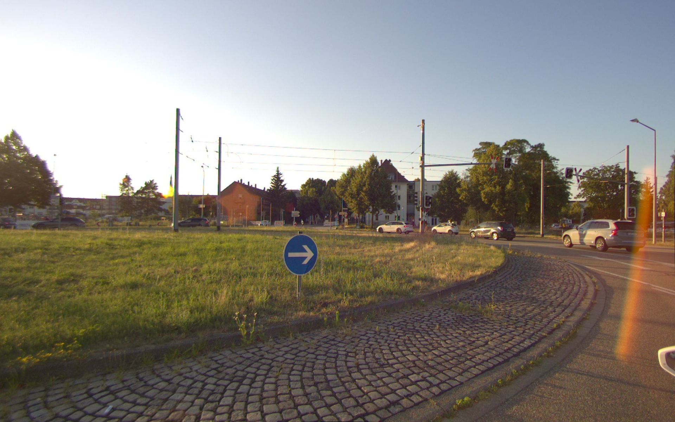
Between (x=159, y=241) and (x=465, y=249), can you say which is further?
(x=465, y=249)

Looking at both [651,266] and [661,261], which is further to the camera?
[661,261]

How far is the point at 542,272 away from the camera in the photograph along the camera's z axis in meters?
9.03

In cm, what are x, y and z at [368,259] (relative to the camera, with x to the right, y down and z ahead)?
(80, 121, 959)

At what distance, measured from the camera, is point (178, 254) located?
917 cm

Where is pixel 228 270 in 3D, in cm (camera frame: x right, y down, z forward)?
(-224, 109, 694)

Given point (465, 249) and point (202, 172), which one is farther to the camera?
point (202, 172)

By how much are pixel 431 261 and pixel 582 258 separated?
8.12 metres

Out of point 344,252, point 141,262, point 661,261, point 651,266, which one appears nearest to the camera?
point 141,262

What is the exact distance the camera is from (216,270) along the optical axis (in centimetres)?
690

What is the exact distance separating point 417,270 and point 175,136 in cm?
2251

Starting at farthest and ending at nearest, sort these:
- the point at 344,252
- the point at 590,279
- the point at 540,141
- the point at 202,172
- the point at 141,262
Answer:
the point at 202,172, the point at 540,141, the point at 344,252, the point at 590,279, the point at 141,262

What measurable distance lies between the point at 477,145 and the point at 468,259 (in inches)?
1905

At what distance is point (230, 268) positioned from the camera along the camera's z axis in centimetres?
714

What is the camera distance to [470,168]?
5240 centimetres

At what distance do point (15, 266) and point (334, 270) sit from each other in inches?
254

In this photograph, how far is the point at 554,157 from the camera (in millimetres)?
58938

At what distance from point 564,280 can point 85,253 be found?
39.5 ft

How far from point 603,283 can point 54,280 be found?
11161 mm

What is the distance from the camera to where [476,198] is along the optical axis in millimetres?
48378

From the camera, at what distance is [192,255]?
29.4ft

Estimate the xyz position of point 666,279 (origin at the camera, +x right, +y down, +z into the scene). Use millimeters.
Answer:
(8501, 1646, 9029)

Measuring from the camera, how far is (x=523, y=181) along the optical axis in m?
48.1
